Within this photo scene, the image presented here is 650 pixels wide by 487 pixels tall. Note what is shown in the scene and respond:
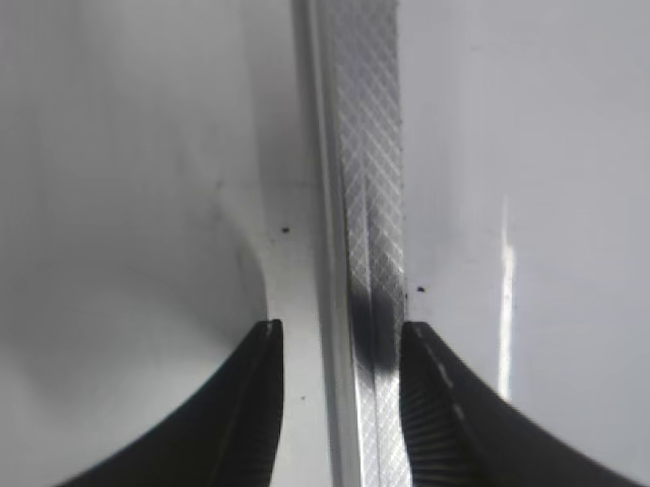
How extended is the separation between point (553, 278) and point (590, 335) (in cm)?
2.6

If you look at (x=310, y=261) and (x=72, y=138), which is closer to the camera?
(x=72, y=138)

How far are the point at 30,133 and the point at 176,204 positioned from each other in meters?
0.031

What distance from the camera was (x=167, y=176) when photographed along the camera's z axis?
0.354 ft

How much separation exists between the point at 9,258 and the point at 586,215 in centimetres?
14.7

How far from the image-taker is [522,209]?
0.451 ft

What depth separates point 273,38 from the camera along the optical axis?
106 mm

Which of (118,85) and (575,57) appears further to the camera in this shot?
(575,57)

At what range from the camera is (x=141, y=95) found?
10.4 cm

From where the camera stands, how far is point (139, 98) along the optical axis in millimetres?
104

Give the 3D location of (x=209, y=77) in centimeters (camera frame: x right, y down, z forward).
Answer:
(-2.4, -3.2, 10.6)

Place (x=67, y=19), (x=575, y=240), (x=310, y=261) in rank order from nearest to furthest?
(x=67, y=19) → (x=310, y=261) → (x=575, y=240)

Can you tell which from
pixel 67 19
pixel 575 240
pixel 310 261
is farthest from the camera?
pixel 575 240

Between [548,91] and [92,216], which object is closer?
[92,216]

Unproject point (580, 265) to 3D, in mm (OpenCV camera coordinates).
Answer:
(75, 11, 149)

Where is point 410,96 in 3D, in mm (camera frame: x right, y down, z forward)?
(20, -30, 116)

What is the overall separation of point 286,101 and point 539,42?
0.215ft

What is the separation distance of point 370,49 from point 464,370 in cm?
6.8

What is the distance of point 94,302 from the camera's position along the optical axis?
0.365 ft

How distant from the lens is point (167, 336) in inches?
4.66

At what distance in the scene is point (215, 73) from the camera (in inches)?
4.17

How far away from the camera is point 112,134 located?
0.104 metres

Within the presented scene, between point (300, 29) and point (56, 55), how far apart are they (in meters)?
0.048
